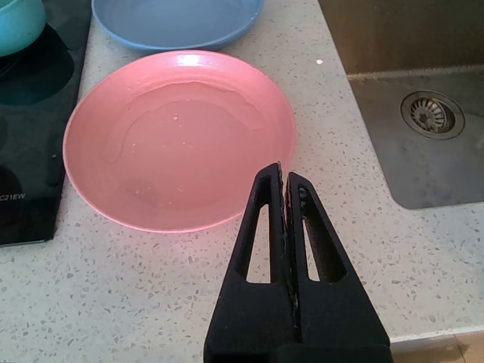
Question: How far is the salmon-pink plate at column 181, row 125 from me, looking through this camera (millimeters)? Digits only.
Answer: 342

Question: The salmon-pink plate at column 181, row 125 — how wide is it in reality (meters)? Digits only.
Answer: 0.193

